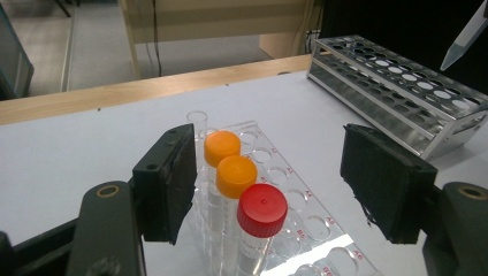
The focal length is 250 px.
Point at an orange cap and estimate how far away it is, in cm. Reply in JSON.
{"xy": [236, 169], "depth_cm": 12.4}
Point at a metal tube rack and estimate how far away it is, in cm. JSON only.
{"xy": [426, 109], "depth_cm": 30.3}
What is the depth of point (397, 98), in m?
0.337
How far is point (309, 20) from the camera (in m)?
1.691
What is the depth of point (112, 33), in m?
2.390
